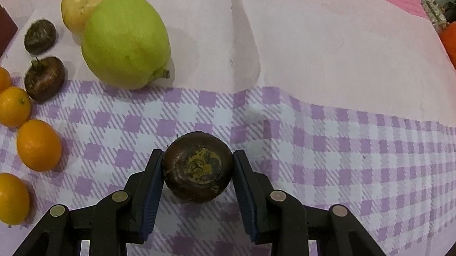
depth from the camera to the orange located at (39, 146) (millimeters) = 112
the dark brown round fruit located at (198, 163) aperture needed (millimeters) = 37
